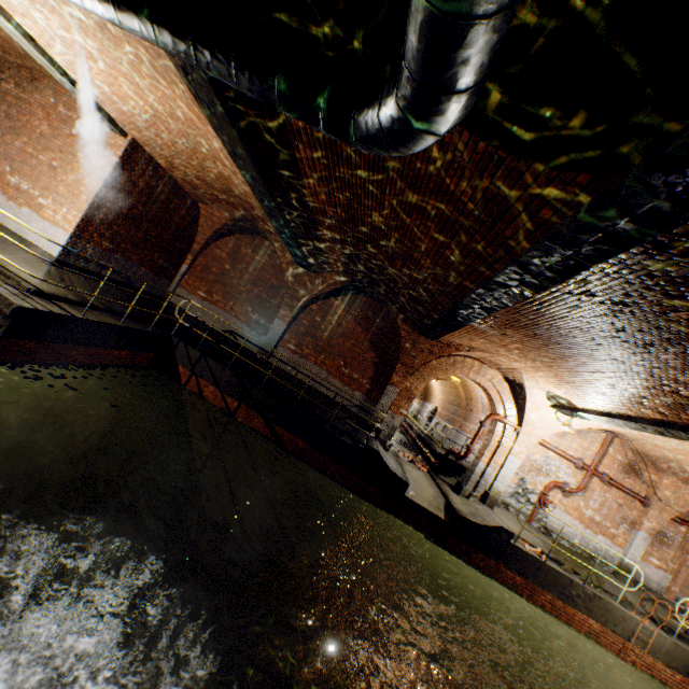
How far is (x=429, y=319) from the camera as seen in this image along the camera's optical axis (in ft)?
33.2

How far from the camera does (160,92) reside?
21.3ft

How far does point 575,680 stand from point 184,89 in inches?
675

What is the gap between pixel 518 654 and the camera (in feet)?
33.0

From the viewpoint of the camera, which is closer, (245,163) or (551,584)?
(245,163)

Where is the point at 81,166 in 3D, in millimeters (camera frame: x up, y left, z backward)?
(4719, 6972, -9125)

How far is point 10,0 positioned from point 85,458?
414 inches

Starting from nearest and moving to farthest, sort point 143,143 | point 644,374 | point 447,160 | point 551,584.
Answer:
1. point 447,160
2. point 644,374
3. point 143,143
4. point 551,584

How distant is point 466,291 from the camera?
6.51m

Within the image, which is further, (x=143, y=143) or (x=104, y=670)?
(x=143, y=143)

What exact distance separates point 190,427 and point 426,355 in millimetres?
8430

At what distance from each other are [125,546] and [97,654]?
259 centimetres

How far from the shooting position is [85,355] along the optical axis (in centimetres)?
854

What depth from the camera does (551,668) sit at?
32.8ft

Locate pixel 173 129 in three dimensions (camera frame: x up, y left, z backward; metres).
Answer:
(4.97, 3.95, -7.97)

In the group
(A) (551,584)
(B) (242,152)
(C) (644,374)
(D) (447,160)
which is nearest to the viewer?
(D) (447,160)

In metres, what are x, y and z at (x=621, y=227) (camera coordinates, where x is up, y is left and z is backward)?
(0.99, -2.34, -2.91)

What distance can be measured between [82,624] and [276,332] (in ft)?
30.4

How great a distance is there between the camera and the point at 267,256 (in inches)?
544

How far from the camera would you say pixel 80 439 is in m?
10.0

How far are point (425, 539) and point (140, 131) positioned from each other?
13944mm

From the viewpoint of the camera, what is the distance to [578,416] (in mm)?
10469

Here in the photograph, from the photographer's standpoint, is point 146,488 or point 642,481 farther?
point 642,481
